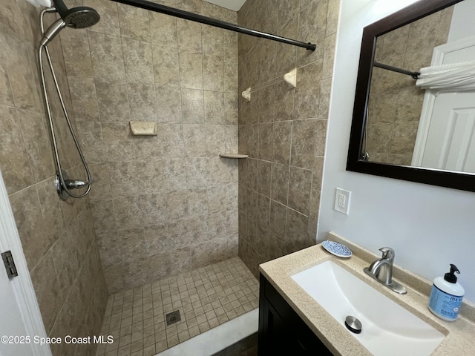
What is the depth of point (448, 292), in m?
0.574
